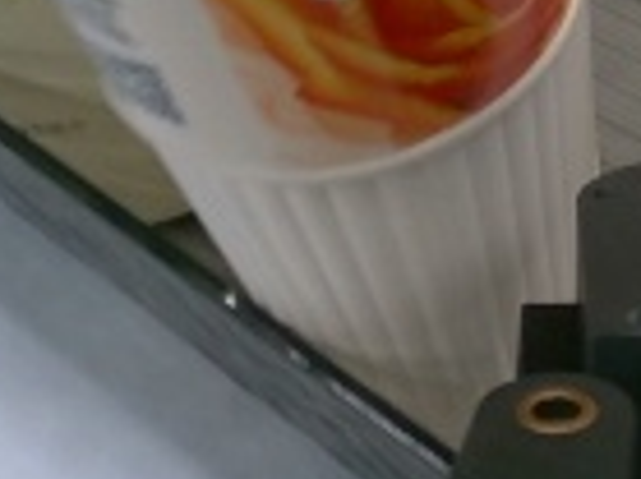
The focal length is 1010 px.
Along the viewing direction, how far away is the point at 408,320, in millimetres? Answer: 126 millimetres
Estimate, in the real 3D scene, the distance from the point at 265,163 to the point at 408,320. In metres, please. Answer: 0.033 metres
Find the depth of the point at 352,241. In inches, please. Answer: 4.4 inches
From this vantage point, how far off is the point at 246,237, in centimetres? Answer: 12.0 centimetres
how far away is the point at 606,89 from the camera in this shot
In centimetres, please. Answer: 23.8 centimetres
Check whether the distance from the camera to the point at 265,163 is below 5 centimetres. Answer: no
